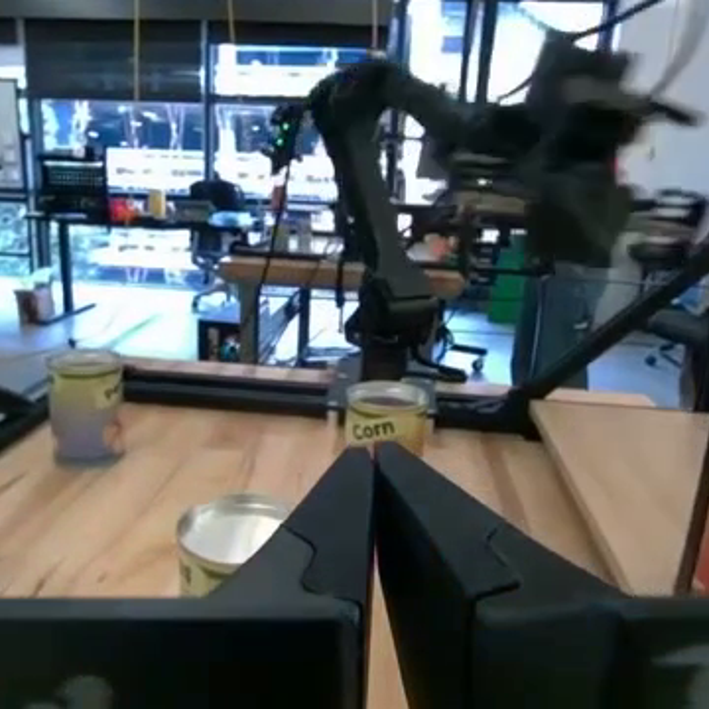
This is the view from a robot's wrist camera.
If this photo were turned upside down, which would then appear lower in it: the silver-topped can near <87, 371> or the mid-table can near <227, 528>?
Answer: the silver-topped can
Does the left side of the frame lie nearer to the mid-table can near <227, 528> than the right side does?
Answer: yes
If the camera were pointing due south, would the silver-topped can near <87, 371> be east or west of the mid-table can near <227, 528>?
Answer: east
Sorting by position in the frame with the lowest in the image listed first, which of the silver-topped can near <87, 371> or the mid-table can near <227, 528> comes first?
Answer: the mid-table can
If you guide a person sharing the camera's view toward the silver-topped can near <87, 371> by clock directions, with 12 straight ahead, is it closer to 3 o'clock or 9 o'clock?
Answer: 9 o'clock
